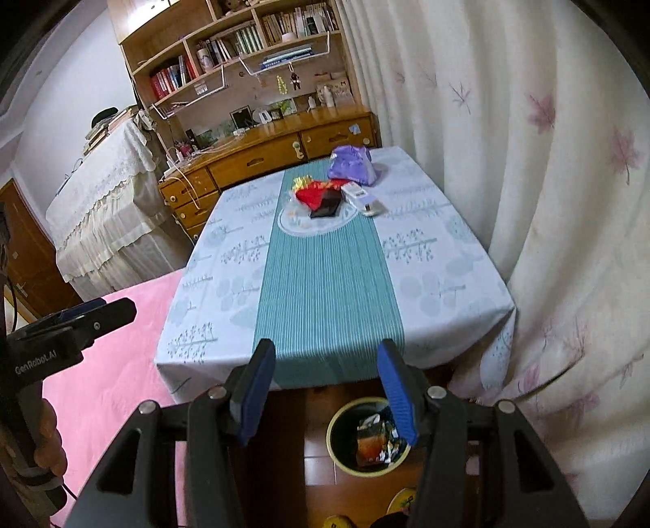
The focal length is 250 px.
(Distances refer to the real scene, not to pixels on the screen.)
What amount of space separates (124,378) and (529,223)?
1054 millimetres

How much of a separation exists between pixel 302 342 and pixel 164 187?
1275mm

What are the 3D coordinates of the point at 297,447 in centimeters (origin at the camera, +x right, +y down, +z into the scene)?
(-10.9, 64.4, 79.5)

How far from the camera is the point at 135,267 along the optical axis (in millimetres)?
1349

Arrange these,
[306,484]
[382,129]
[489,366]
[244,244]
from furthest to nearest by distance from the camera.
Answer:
[382,129] → [306,484] → [244,244] → [489,366]

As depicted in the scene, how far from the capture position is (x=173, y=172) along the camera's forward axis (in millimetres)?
1124

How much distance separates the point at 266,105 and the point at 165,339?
4.896 feet

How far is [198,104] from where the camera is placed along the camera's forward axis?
3.883ft

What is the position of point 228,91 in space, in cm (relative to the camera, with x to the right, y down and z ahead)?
(-62.0, -119.7, 116.4)

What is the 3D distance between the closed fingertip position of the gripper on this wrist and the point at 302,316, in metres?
0.26

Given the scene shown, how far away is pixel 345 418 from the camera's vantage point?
0.67 meters

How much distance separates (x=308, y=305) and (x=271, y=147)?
0.95m

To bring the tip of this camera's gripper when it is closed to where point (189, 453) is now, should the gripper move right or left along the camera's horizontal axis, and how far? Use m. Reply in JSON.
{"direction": "left", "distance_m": 0.038}

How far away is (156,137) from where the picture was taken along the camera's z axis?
108.3 cm

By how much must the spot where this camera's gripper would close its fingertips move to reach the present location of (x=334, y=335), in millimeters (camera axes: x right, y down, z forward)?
(11, 44, 224)

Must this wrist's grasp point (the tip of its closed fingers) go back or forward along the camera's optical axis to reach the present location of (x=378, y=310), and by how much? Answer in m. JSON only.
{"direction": "forward", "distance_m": 0.232}

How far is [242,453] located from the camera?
76.6 cm

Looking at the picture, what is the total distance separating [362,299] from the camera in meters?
0.38

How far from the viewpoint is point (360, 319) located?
0.36 m

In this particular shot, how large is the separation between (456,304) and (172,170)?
149.5cm

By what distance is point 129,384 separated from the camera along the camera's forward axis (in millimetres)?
517

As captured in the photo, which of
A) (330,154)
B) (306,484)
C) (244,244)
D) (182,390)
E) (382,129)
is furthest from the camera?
(330,154)

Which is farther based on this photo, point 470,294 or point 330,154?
point 330,154

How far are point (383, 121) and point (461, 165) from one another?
0.59 meters

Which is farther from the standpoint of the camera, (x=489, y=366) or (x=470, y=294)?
(x=489, y=366)

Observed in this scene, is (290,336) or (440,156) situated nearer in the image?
(290,336)

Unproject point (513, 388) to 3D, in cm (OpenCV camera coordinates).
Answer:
(36.2, 21.0, 34.5)
